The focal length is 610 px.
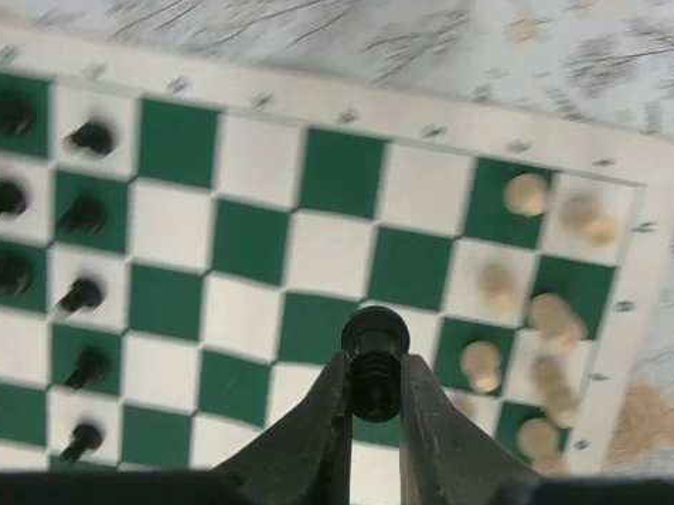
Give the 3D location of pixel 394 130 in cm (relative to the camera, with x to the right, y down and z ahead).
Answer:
(2.5, -5.2, 26.4)

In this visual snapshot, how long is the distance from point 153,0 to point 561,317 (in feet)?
0.705

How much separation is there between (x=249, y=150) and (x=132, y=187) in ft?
0.185

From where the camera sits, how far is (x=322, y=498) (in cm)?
6.9

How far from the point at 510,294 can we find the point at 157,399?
0.588 feet

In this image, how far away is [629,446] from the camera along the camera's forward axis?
28.8 centimetres

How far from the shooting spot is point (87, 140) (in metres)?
0.272

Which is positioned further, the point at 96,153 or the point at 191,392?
the point at 191,392

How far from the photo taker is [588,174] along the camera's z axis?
10.23 inches

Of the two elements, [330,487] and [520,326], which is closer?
[330,487]

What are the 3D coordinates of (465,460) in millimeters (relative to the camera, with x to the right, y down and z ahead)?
(17, 28, 79)

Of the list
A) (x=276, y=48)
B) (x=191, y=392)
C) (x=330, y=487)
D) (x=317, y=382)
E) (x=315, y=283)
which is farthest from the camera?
(x=191, y=392)

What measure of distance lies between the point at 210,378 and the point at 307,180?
109 mm

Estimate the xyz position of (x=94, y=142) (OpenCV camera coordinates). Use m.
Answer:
(-0.103, -0.047, 0.273)

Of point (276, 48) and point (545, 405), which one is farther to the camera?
point (545, 405)

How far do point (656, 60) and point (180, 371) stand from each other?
25.5 cm

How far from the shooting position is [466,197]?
0.877 feet

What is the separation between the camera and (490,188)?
0.266 meters

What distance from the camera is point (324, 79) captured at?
0.262 meters

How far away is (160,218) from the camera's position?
0.284 metres

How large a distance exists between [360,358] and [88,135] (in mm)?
182

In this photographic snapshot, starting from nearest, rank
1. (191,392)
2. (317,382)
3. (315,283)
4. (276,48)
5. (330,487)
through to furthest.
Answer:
(330,487) → (317,382) → (276,48) → (315,283) → (191,392)

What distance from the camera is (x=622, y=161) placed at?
257 millimetres
